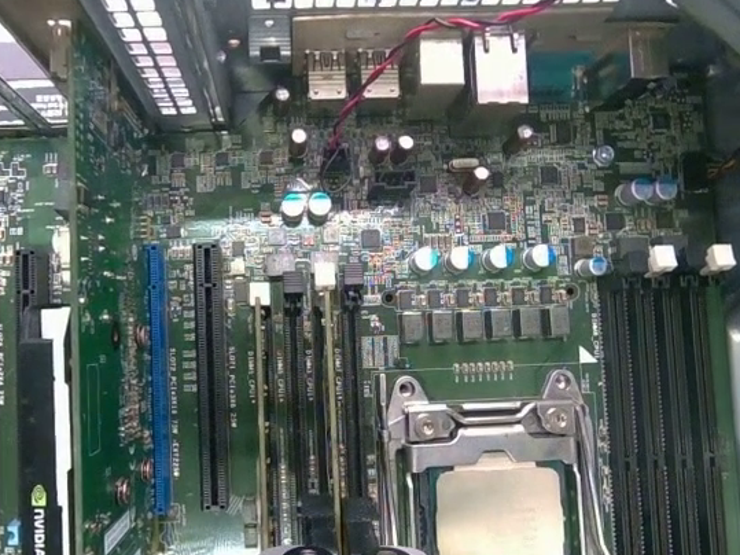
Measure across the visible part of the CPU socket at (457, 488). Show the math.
Physical span ≈ 7.5 cm
Opposite edges: (381, 491), (596, 483)
Span in the image = √((596 - 381)² + (491 - 483)²) = 215 px
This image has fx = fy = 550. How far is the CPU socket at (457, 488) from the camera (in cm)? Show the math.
Distance from the camera = focal length · physical span / span in the image = 550 · 7.5 / 215 = 19.2 cm
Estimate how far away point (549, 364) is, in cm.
19.3
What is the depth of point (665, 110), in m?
0.201
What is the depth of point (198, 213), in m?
0.194
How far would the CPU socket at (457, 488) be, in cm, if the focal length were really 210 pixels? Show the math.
Distance from the camera = focal length · physical span / span in the image = 210 · 7.5 / 215 = 7.3 cm
